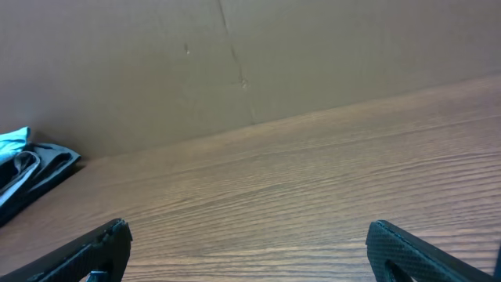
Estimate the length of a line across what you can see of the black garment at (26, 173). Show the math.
Actual size ≈ 10.9 cm
Edges: (14, 156), (42, 194)
Apparent size = √((42 − 14)² + (194 − 156)²) = 47 px
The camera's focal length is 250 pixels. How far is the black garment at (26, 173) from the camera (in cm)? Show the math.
Distance = focal length × actual size ÷ apparent size = 250 × 10.9 ÷ 47 = 58.0 cm
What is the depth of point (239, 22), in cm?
53.0
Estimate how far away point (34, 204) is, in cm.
60.3
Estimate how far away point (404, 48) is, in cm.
52.3
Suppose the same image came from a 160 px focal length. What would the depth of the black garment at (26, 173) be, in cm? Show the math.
Distance = focal length × actual size ÷ apparent size = 160 × 10.9 ÷ 47 = 37.1 cm
